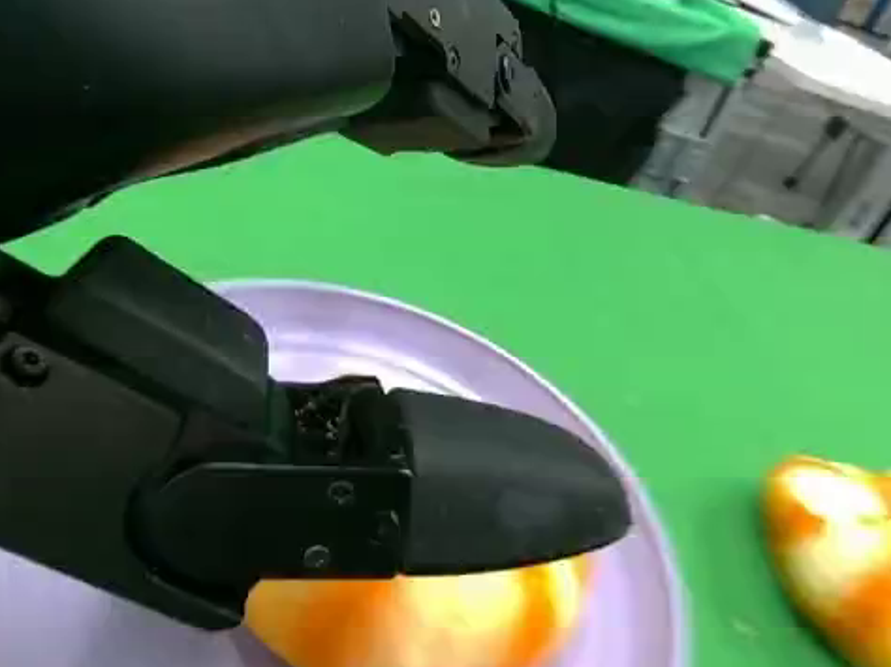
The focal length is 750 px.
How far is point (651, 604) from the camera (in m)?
0.207
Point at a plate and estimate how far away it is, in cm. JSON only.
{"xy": [62, 664], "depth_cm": 16.5}
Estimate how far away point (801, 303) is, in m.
0.464
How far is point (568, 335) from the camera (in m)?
0.355
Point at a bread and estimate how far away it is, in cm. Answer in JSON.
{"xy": [395, 643], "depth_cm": 16.4}
